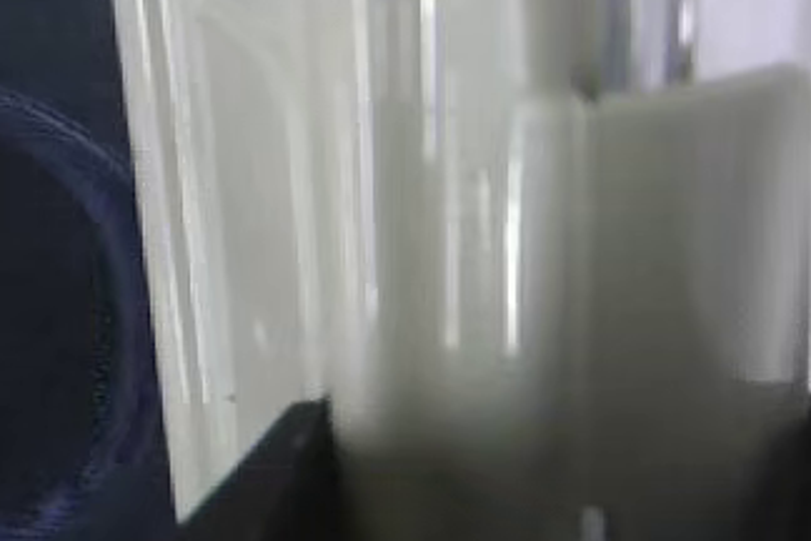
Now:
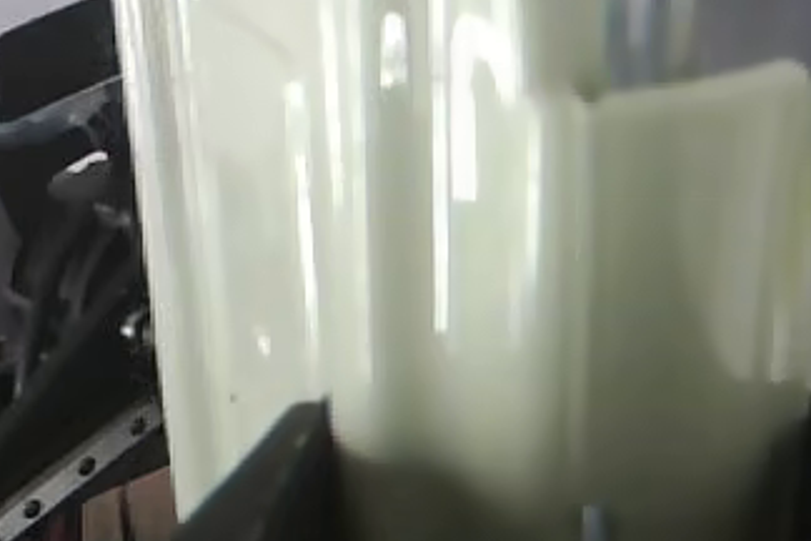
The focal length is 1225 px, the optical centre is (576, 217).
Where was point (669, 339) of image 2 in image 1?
moved
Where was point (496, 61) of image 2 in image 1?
moved
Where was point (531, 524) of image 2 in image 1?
moved
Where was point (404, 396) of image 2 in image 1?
moved
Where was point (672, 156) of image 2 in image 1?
moved
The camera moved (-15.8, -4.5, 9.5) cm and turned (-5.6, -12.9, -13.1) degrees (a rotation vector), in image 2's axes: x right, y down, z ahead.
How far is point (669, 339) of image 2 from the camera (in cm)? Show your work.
Match in image 1: it moved, so can't triangulate
Depth by eye ≈ 9.1 cm
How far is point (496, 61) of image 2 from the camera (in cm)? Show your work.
Match in image 1: it moved, so can't triangulate
Depth by eye ≈ 8.8 cm
